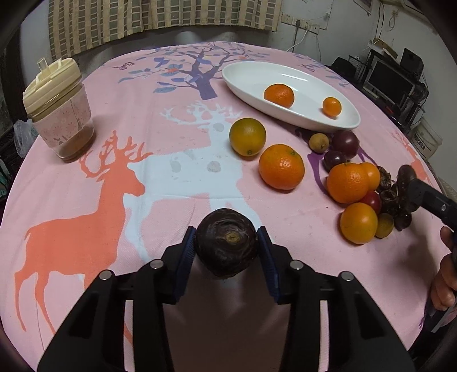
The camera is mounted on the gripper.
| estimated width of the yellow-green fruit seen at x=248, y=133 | 1.4 inches. |
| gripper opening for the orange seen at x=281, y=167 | 1.6 inches. |
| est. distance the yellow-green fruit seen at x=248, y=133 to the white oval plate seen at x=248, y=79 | 8.2 inches. |
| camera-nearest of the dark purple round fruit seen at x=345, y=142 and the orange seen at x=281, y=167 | The orange. |
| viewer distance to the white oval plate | 11.5 inches. |
